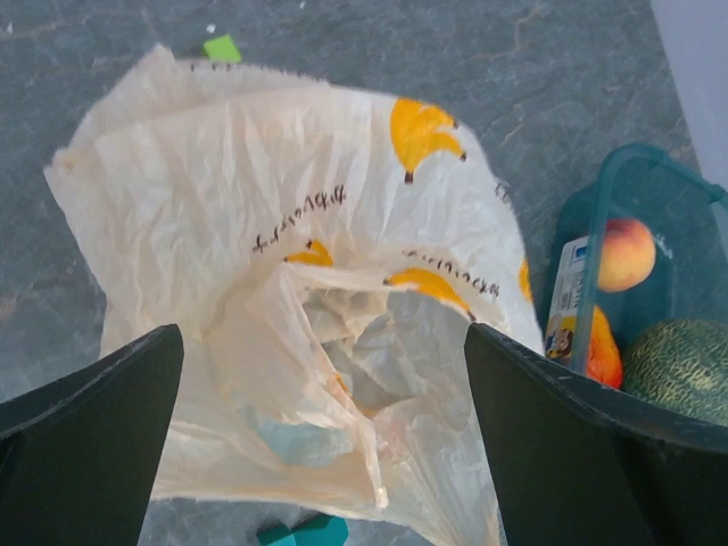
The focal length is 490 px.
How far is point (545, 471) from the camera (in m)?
0.097
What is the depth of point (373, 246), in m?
0.287
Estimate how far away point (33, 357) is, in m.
0.352
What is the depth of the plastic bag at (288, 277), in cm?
27.6
